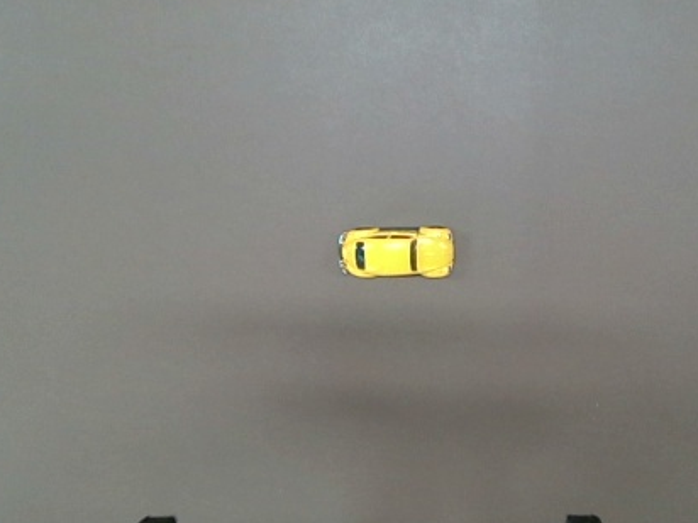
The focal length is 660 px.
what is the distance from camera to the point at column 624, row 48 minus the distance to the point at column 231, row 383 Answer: -4.2 inches
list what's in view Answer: toy car, plain grey surface, dark gripper tips at the bottom edge
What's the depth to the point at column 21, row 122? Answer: 26.1 inches
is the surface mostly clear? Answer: Yes, most of the grey surface is empty.
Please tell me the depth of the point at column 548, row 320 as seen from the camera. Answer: 24.9 inches
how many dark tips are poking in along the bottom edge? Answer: two
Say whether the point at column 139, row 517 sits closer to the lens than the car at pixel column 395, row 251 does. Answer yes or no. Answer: no
